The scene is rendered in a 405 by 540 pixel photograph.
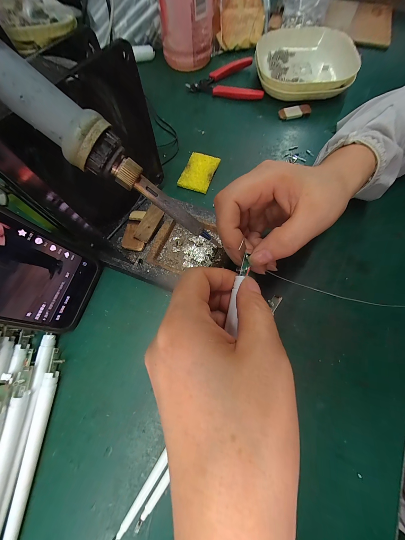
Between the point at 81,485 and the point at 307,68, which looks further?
the point at 307,68

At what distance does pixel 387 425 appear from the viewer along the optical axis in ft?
0.517

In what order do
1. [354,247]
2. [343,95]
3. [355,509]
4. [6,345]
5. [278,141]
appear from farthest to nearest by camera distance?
[343,95]
[278,141]
[354,247]
[6,345]
[355,509]

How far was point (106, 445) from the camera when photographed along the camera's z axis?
16.1 cm

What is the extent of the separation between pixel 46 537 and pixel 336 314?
0.292 meters

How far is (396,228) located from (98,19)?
0.549 metres

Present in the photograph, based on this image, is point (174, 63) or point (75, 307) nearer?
point (75, 307)

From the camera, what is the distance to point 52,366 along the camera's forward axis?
17.5 cm

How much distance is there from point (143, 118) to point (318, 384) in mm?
282

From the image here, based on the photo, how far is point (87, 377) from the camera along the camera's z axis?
179 mm

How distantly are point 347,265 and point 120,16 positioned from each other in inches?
19.85

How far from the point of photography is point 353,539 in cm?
13.7

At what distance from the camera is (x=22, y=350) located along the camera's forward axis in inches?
7.06

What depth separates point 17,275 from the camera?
150 millimetres

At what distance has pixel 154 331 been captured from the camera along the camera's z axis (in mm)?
191

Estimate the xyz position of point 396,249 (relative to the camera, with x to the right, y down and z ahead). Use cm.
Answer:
(21.2, -2.3, 21.4)

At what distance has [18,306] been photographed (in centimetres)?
15.2

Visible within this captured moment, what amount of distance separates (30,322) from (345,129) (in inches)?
12.95

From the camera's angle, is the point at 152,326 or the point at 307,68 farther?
the point at 307,68

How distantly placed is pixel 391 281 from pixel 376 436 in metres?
0.141

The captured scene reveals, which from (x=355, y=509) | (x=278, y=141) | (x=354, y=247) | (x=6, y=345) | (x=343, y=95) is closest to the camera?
(x=355, y=509)

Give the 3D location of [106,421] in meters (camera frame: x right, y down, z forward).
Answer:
(-0.082, 0.129, 0.166)

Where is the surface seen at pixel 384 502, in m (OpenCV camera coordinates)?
(0.132, 0.169, 0.142)
